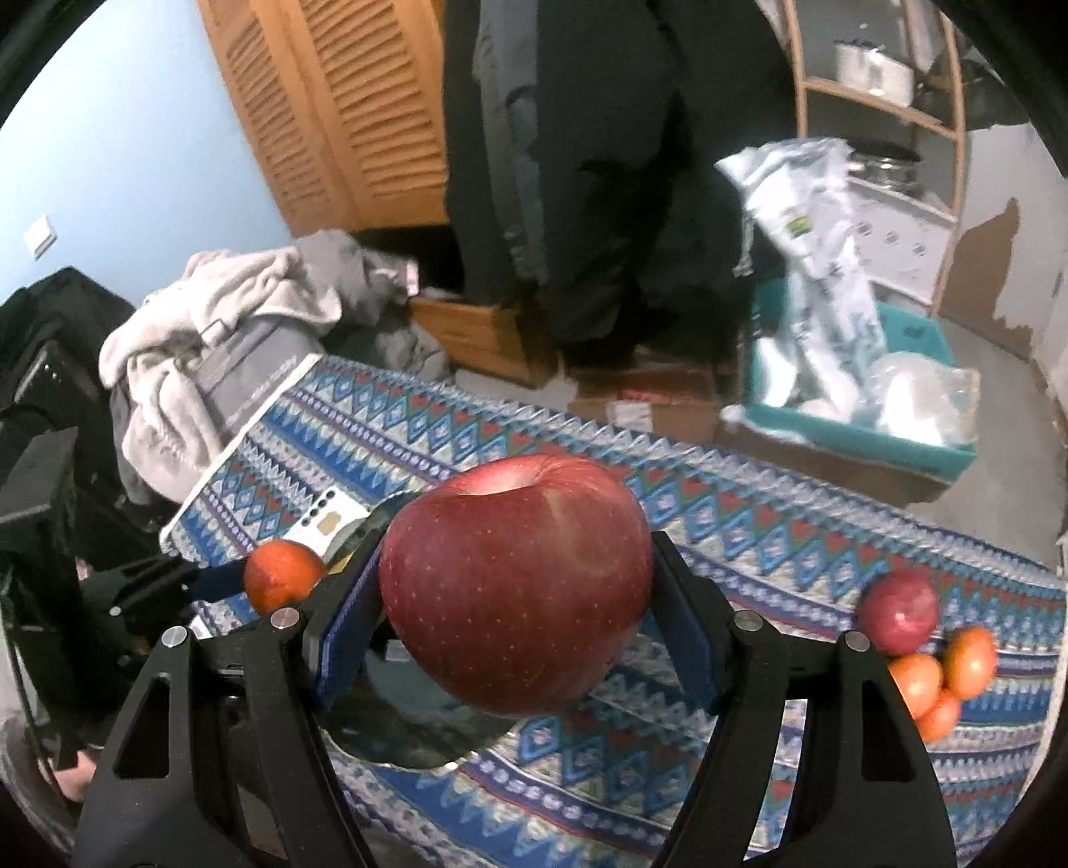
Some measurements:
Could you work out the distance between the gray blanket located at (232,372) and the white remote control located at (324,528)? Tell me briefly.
About 32.0 centimeters.
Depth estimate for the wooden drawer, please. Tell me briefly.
About 86.7 centimeters from the camera.
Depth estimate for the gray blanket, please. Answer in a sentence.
I'd say 51.5 centimeters.
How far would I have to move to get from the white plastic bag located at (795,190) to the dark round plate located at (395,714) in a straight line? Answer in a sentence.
The distance is about 64.0 centimeters.
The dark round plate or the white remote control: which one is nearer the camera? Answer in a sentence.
The dark round plate is closer to the camera.
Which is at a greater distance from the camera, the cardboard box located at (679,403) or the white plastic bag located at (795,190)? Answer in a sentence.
It would be the cardboard box.
